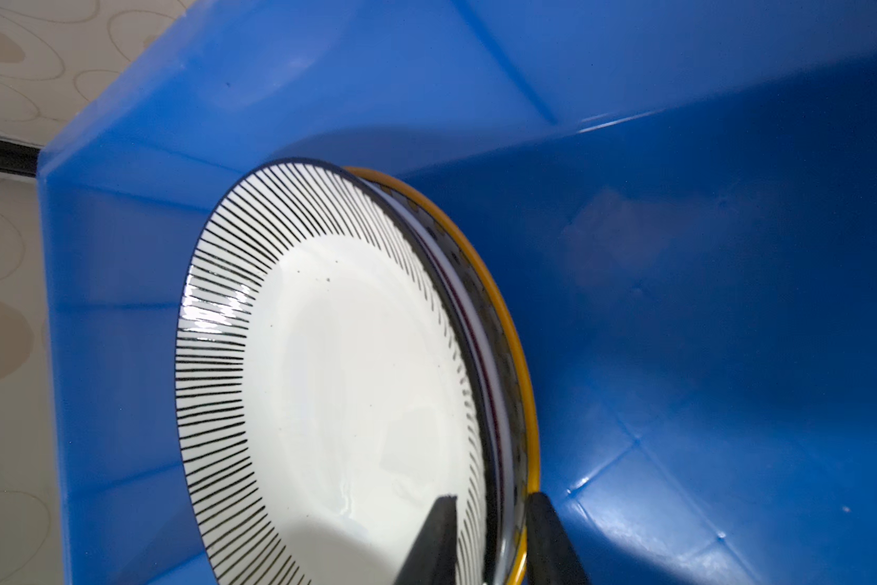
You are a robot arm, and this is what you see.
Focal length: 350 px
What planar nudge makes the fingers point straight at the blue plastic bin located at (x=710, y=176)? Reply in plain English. 7.1 cm right and 7.3 cm up to line up with the blue plastic bin.
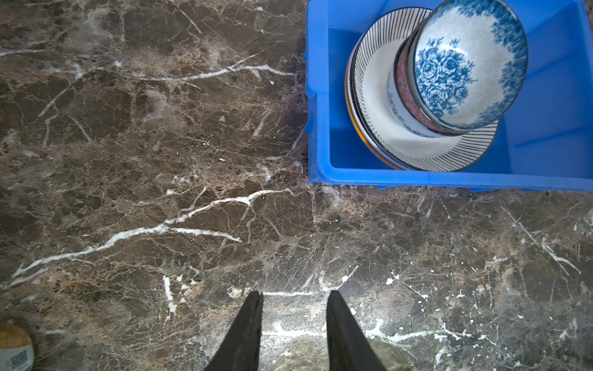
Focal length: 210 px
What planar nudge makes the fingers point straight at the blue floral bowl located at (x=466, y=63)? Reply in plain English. 20.0 cm right and 9.8 cm up to line up with the blue floral bowl.
